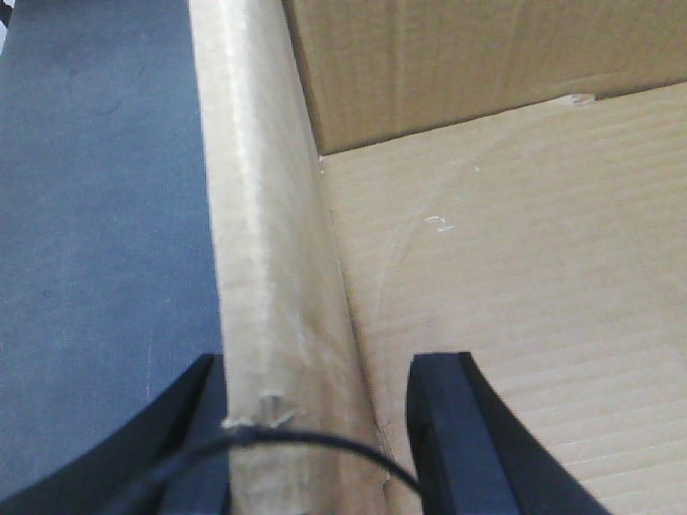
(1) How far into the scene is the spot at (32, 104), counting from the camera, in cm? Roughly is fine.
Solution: about 65 cm
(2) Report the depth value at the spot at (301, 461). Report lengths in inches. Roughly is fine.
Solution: about 3 in
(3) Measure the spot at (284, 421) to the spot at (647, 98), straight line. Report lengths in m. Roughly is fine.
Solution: about 0.32 m
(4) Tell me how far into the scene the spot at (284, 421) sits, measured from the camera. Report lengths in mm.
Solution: about 77 mm
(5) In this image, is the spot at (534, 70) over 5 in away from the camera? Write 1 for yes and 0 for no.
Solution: 1
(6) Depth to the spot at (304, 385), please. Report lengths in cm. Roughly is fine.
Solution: about 8 cm
